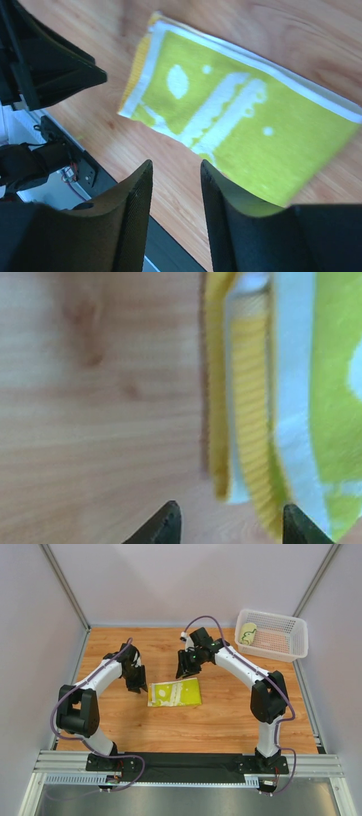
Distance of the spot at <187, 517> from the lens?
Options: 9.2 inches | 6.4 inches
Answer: 9.2 inches
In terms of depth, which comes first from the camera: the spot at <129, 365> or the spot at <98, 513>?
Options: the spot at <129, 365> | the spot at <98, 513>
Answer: the spot at <129, 365>
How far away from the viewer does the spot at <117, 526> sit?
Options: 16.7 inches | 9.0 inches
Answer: 9.0 inches
